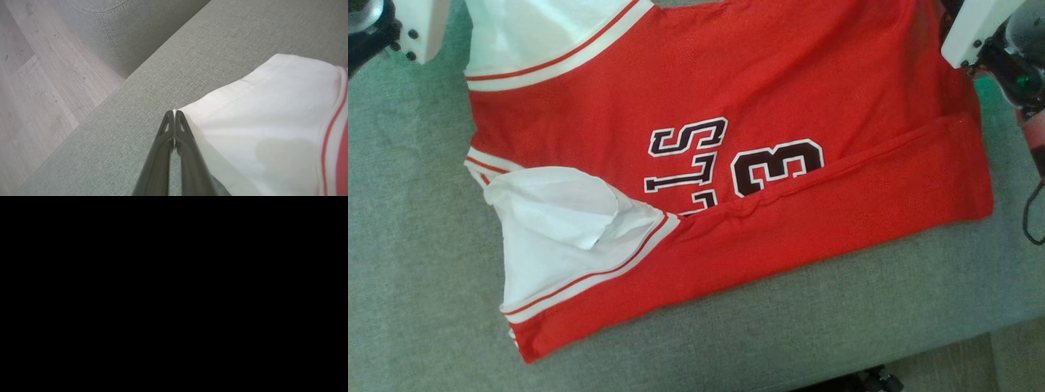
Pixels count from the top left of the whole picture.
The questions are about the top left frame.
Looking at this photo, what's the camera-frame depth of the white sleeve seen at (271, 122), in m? The white sleeve seen at (271, 122) appears at a camera distance of 0.112 m.
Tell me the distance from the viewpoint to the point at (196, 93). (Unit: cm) The distance from the camera to the point at (196, 93) is 14.2 cm.
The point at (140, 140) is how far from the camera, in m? From the lens, the point at (140, 140) is about 0.138 m away.
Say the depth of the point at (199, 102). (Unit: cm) From where the picture was taken, the point at (199, 102) is about 13.4 cm away.
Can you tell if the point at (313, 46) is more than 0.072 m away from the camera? yes
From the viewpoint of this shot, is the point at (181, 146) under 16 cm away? yes
